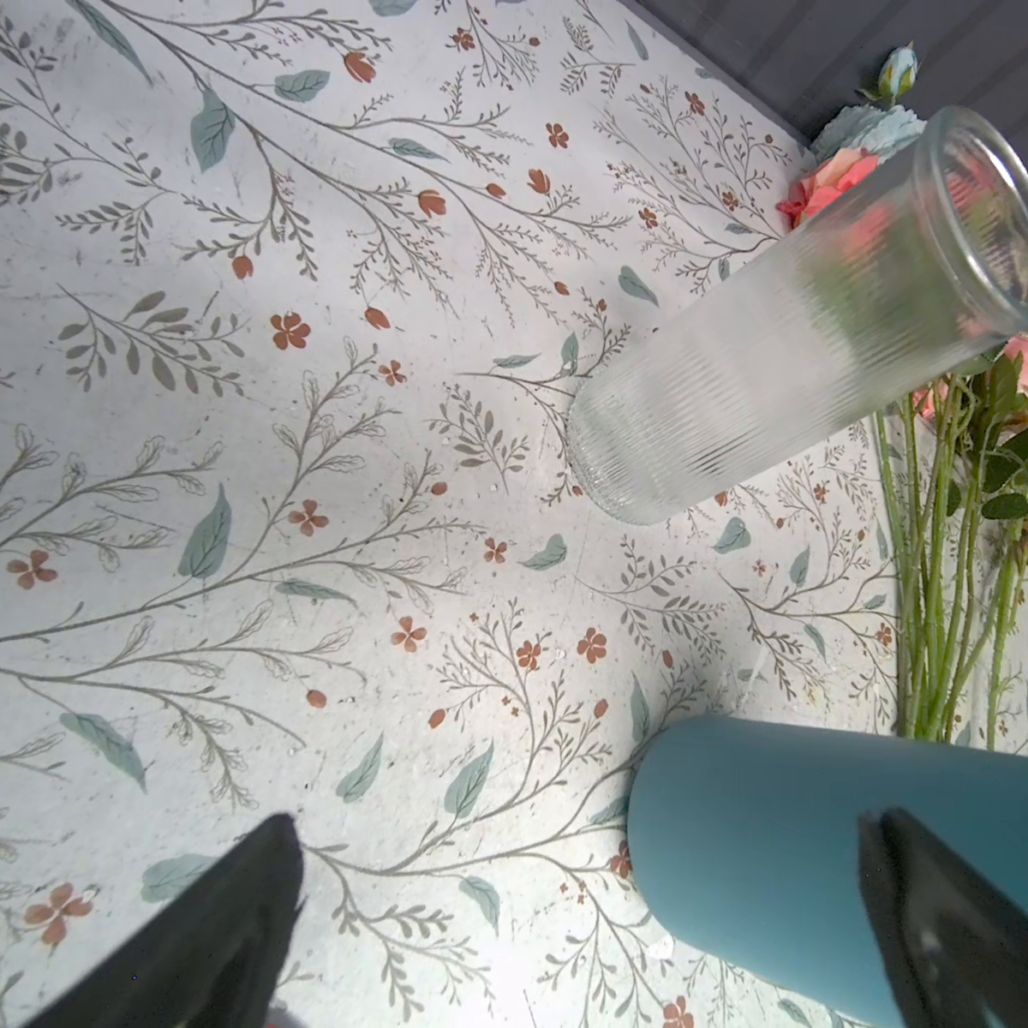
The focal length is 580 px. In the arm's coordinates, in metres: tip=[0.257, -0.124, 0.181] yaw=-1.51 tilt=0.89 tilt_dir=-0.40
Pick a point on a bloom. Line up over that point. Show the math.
Bloom: pixel (61, 908)
Going straight down, the gripper lands at: (375, 766)
Offset right in the picture ≈ -0.091 m
Offset up in the picture ≈ -0.035 m
Picture right, in the arm's axes = (cos(yaw), sin(yaw)) = (cos(-1.51), sin(-1.51)) = (0.061, -0.998)
Picture up, in the arm's axes = (-sin(yaw), cos(yaw)) = (0.998, 0.061)
Move = offset right * picture right + offset up * picture up = -0.091 * (0.061, -0.998) + (-0.035) * (0.998, 0.061) = (-0.040, 0.089) m
Goal = tip + move = (0.257, -0.124) + (-0.040, 0.089) = (0.217, -0.035) m
Length of the move = sqrt((-0.040)^2 + 0.089^2) = 0.098 m
Lined up before the move (within 0.02 m)? 0.098 >= 0.02, so no
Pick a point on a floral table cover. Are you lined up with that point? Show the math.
Floral table cover: pixel (203, 287)
Going straight down, the gripper lands at: (375, 766)
Offset right in the picture ≈ -0.087 m
Offset up in the picture ≈ 0.179 m
Picture right, in the arm's axes = (cos(yaw), sin(yaw)) = (cos(-1.51), sin(-1.51)) = (0.061, -0.998)
Picture up, in the arm's axes = (-sin(yaw), cos(yaw)) = (0.998, 0.061)
Move = offset right * picture right + offset up * picture up = -0.087 * (0.061, -0.998) + 0.179 * (0.998, 0.061) = (0.173, 0.098) m
Goal = tip + move = (0.257, -0.124) + (0.173, 0.098) = (0.430, -0.026) m
Length of the move = sqrt(0.173^2 + 0.098^2) = 0.199 m
Lined up (within 0.02 m)? 0.199 >= 0.02, so no
